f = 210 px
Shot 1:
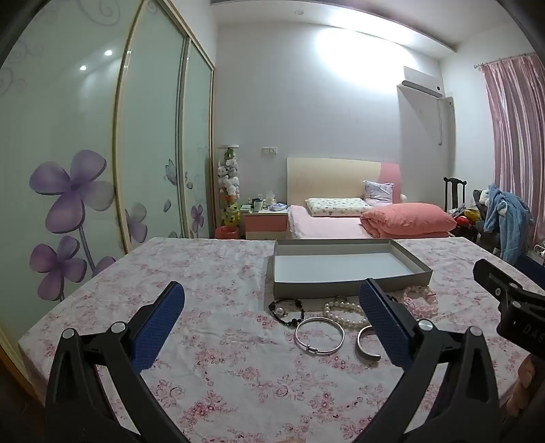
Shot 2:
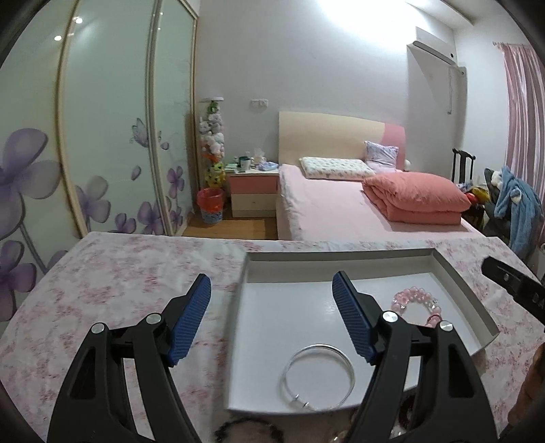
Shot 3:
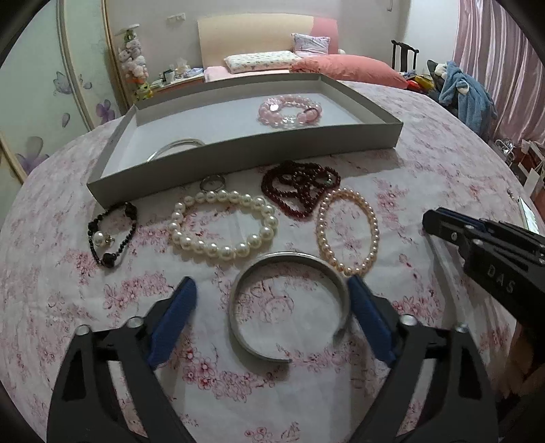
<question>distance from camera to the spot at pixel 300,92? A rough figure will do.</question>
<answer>31 cm</answer>
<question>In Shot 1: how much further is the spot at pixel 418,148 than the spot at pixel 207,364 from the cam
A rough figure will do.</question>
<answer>211 cm</answer>
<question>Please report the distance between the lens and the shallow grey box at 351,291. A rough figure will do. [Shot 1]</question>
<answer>34 cm</answer>
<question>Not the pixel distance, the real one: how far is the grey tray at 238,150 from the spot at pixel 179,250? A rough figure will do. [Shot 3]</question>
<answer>9 cm</answer>
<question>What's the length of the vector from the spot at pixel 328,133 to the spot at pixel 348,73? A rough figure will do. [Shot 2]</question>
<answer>78 cm</answer>
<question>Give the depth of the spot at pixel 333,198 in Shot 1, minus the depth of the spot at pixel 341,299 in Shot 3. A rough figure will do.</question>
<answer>229 cm</answer>
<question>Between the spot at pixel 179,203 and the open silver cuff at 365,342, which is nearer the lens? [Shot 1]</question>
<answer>the open silver cuff at 365,342</answer>
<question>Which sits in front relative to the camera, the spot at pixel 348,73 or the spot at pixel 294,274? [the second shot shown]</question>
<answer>the spot at pixel 294,274</answer>
